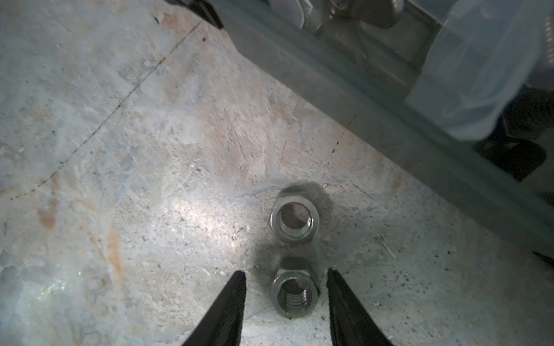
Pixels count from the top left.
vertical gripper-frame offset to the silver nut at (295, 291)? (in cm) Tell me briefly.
1.0 cm down in the tool frame.

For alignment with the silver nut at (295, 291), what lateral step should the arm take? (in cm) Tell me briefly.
My estimate is 0.7 cm right.

